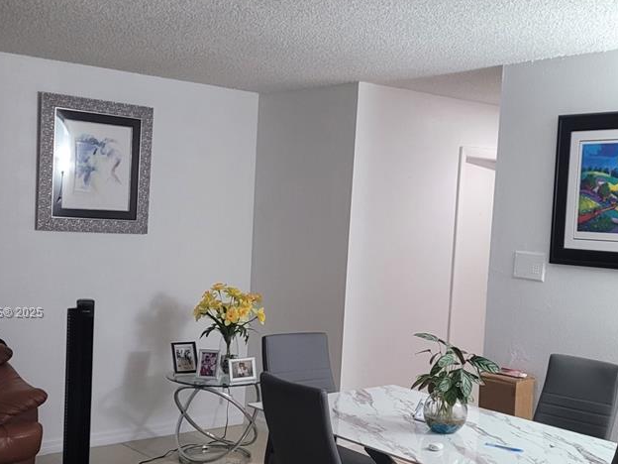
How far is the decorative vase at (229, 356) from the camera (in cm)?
567.6
